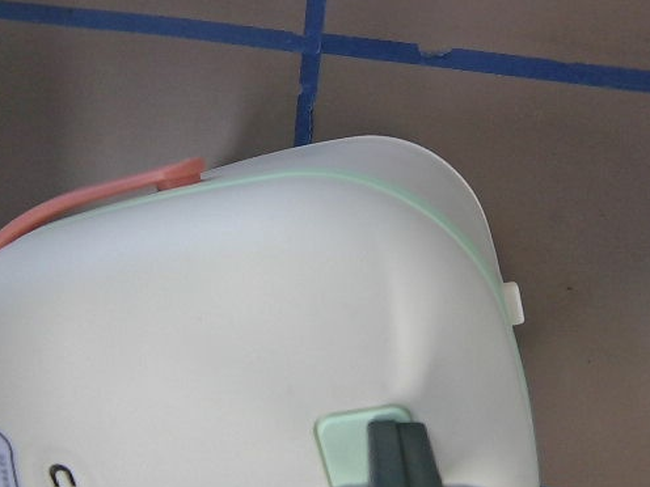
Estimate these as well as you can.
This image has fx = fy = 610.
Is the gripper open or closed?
The gripper looks closed, with its two dark fingers together.
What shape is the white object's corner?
Smoothly rounded
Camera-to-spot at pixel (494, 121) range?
29.8 cm.
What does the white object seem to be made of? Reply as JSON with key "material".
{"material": "plastic"}
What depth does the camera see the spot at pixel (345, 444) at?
15.3 cm.
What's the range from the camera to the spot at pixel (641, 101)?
27.9 cm.
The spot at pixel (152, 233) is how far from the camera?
16.6 cm.
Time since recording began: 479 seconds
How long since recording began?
It has been 479 seconds since recording began.
